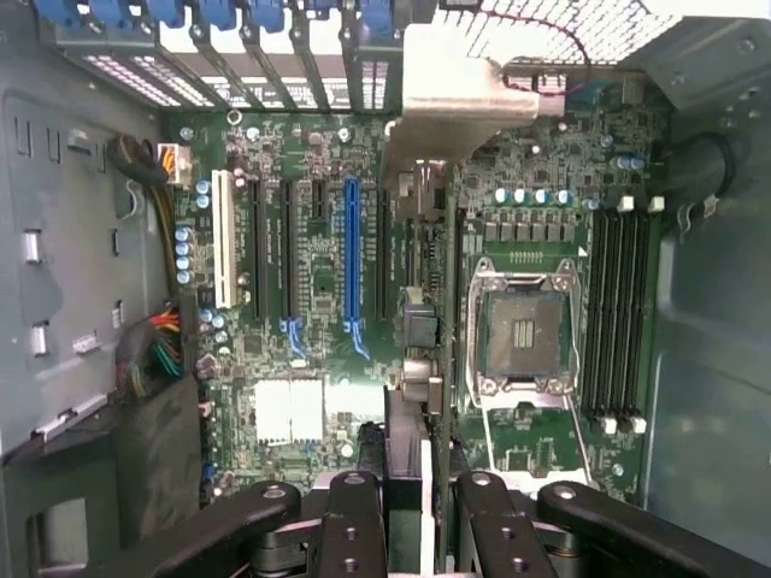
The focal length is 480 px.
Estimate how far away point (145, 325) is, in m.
0.261
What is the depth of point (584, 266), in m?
0.317
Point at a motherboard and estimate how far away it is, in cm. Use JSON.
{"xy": [315, 267], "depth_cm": 31.2}
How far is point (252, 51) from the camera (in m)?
0.202
